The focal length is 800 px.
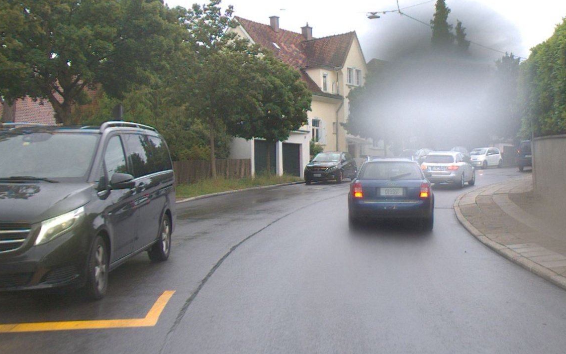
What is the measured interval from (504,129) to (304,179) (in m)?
29.8

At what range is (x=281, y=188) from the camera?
3442 cm

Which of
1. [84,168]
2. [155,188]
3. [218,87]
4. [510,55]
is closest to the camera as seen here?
[84,168]

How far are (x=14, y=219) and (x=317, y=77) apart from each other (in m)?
49.5

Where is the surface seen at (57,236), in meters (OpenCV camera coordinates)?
(-2.16, 0.55, 8.01)

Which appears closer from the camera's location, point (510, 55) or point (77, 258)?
point (77, 258)

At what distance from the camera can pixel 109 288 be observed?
879 centimetres

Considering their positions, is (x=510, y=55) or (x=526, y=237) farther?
(x=510, y=55)

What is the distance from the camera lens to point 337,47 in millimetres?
58846

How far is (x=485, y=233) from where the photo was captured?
15.0m

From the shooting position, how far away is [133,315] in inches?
311

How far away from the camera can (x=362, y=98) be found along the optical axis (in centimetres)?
5134

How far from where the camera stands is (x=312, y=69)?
56901mm

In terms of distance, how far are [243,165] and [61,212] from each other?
35.2 m

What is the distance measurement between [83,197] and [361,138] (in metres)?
51.1

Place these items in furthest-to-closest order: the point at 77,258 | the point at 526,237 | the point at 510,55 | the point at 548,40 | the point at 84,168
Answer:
the point at 510,55
the point at 548,40
the point at 526,237
the point at 84,168
the point at 77,258

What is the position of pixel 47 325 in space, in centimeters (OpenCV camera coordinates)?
(-210, 127, 750)

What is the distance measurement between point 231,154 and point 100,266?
3630 cm

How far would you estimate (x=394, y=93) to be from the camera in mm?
50482

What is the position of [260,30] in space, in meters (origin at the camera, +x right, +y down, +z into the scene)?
(-1.61, -10.13, 58.35)

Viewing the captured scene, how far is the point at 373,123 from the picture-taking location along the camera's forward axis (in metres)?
52.2

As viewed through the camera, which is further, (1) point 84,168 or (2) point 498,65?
(2) point 498,65

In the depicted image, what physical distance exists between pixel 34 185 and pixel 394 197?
7.94 m
